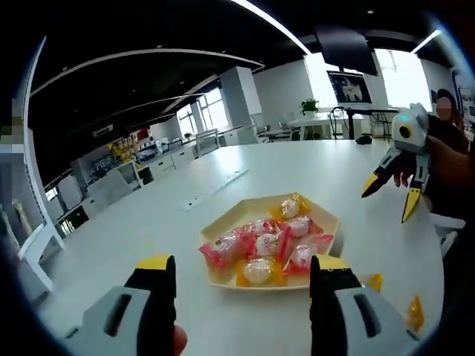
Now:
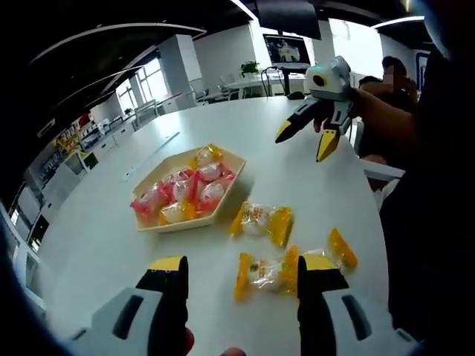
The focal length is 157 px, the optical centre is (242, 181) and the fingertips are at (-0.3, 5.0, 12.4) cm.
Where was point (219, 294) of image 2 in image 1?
out of view
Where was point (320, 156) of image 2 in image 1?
[405, 217]
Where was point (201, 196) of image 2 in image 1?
[296, 258]
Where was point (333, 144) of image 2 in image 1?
[418, 204]
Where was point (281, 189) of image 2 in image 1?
[368, 252]
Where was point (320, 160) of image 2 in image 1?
[404, 221]
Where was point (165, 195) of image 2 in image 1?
[246, 248]
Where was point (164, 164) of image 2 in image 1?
[240, 207]
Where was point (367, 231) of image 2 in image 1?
out of view
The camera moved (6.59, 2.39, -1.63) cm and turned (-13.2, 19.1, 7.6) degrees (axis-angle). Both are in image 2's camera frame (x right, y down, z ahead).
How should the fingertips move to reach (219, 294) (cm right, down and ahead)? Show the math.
Same point in image 1: out of view, so can't triangulate
Depth by eye ≈ 13.0 cm
Right of the camera ≈ -2.4 cm
Down from the camera ≈ 11.7 cm
Offset = (right, down, depth) − fingertips = (-2.4, 11.7, 13.0) − (-0.3, 5.0, 12.4) = (-2.1, 6.7, 0.6) cm
Between the fingers? no
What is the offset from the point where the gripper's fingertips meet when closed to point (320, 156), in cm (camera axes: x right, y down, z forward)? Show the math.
Same point in image 1: (405, 217)
Lens distortion: too large to triangulate
Depth by eye ≈ 20.4 cm
Right of the camera ≈ 11.1 cm
Down from the camera ≈ -3.6 cm
Offset = (right, down, depth) − fingertips = (11.1, -3.6, 20.4) − (-0.3, 5.0, 12.4) = (11.4, -8.6, 8.0) cm
Between the fingers? no
